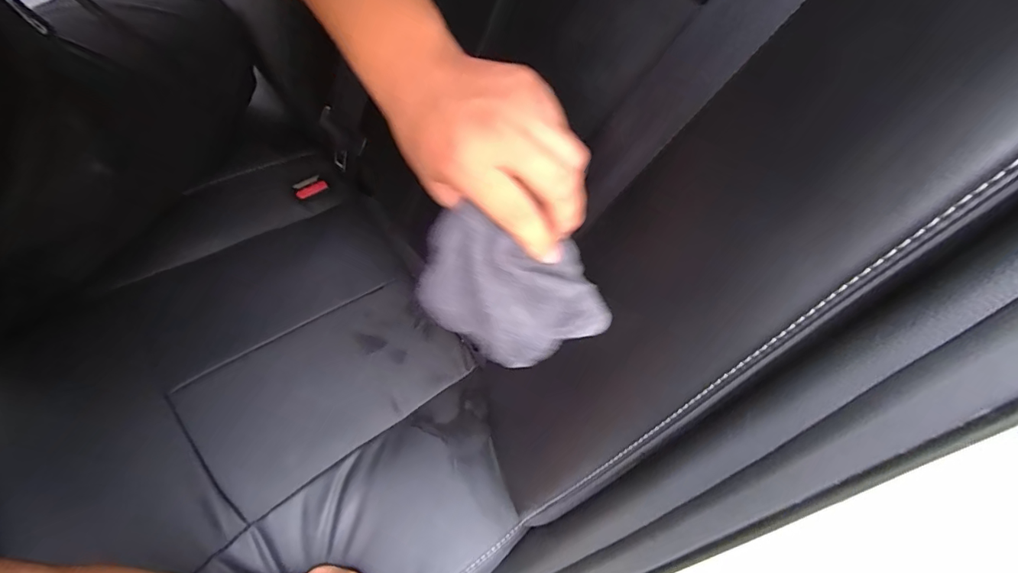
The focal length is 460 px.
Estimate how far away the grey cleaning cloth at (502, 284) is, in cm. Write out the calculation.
Edge pixels: (426, 258), (610, 325)
Real span ≈ 12.4 cm
Span in pixels = √((610 − 426)² + (325 − 258)²) = 196 px
Depth = focal length × real span ÷ span in pixels = 460 × 12.4 ÷ 196 = 29.1 cm
